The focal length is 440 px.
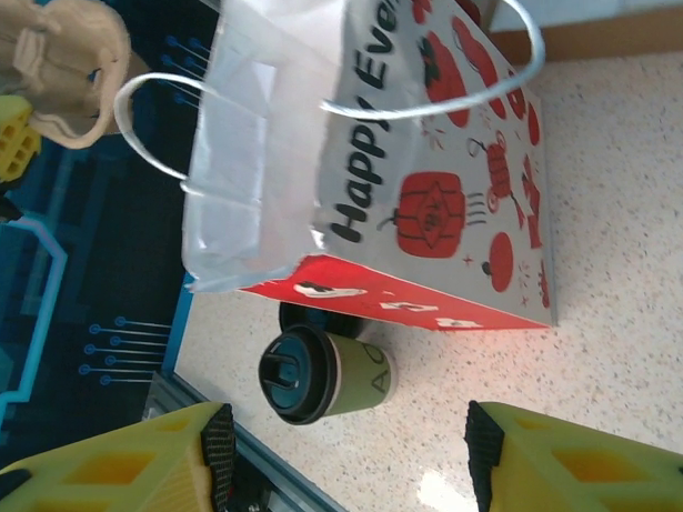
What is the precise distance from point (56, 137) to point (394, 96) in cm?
27.3

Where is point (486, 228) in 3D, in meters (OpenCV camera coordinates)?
(0.088, -0.017, 0.263)

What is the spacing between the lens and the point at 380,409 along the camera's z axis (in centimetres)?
45.1

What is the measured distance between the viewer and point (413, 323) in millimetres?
372

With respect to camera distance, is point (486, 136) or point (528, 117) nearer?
point (486, 136)

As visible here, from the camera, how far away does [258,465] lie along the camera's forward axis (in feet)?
1.845

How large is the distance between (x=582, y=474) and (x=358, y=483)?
43.0 cm

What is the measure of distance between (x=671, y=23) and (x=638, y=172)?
103 mm

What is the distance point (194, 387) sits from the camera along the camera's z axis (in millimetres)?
727

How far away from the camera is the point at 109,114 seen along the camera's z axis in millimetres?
318

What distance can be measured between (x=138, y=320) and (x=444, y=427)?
0.636 metres

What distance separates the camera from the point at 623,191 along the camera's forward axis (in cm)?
33.4

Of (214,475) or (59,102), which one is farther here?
(59,102)

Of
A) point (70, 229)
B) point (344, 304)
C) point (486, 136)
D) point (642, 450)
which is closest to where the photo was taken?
point (642, 450)

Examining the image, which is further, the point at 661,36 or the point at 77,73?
the point at 77,73

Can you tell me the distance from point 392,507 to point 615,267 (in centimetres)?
29.7

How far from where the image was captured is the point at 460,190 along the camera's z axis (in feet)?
0.782

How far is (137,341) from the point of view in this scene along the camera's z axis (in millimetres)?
817

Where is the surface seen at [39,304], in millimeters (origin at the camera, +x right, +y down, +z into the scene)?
(-495, 80, 705)

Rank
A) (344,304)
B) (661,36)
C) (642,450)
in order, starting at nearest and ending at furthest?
(642,450) < (344,304) < (661,36)

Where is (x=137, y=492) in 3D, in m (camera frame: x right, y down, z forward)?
(-0.028, 0.032, 0.059)

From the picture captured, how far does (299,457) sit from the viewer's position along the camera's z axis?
0.518 metres

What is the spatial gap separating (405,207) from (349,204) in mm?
35
